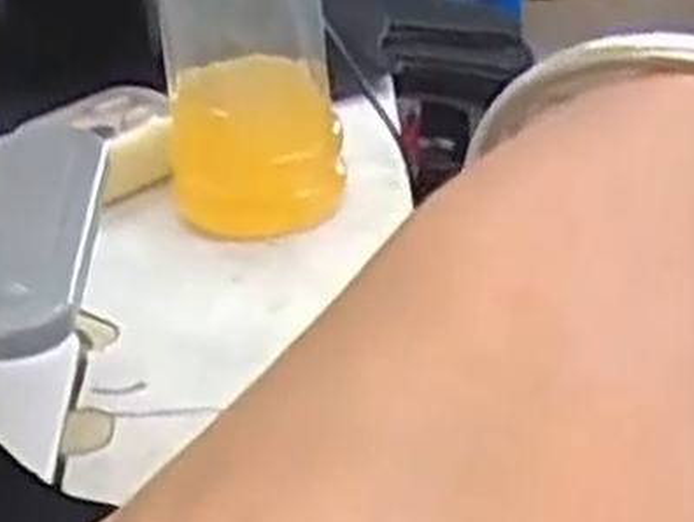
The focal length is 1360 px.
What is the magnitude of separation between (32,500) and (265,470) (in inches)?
10.88

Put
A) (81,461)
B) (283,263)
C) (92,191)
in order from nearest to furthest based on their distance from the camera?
(92,191) → (81,461) → (283,263)

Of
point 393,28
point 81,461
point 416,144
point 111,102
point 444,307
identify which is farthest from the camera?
point 416,144

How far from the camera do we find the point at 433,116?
856 mm

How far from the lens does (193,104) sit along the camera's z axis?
0.509 metres

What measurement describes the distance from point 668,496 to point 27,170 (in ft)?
0.899

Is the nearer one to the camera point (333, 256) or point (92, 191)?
point (92, 191)

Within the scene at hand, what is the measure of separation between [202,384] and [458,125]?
45.8 centimetres

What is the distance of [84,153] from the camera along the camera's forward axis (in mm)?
390

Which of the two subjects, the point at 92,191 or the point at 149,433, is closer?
the point at 92,191

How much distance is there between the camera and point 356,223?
54.7cm

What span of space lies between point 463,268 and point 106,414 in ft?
1.011

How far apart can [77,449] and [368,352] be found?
29.5cm

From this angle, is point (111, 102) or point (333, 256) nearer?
point (333, 256)

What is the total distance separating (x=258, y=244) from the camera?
52.3cm

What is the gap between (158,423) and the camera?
0.426 m

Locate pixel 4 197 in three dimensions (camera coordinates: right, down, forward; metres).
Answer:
(-0.091, -0.017, 0.362)

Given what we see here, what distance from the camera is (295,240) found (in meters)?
0.528

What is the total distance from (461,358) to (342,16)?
608mm

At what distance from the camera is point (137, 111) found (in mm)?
594

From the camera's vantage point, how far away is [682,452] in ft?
0.452

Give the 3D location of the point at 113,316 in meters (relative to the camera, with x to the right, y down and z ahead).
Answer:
(-0.084, 0.020, 0.485)

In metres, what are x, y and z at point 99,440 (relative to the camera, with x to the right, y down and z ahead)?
(-0.078, 0.056, 0.423)
